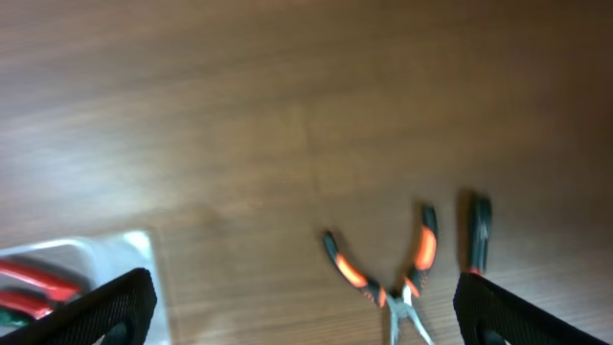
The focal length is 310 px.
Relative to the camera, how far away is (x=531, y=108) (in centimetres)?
32.1

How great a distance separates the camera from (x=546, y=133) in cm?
32.1

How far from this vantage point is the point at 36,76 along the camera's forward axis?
0.33 m

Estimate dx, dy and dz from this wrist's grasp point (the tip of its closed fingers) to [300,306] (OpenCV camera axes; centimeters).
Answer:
(-0.3, 10.7, 23.2)

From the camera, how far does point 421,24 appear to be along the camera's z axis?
323 millimetres

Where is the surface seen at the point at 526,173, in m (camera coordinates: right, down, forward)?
(0.232, 0.003, 0.321)

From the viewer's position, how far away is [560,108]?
0.32 metres

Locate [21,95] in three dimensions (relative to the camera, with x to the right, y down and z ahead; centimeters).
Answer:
(-30.3, -8.2, 33.1)

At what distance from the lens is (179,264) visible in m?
0.33

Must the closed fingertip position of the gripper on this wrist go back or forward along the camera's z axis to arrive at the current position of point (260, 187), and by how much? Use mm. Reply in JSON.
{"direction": "forward", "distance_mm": 232}

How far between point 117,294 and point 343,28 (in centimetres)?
31.9

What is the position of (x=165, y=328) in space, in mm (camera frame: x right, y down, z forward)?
(-148, 168, 330)

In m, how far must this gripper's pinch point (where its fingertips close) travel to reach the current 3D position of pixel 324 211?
0.23

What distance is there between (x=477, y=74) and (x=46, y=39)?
1.505ft

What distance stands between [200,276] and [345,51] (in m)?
0.28

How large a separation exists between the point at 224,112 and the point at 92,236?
0.638 feet

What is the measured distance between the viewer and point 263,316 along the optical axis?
32.8cm

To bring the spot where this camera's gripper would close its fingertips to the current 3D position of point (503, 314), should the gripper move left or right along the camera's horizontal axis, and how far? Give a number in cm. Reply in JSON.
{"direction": "right", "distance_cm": 4.7}

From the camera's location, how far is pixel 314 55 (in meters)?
0.33

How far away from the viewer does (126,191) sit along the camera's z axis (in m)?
0.33

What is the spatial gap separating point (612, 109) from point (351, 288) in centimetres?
32.8

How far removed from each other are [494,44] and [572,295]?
0.900ft
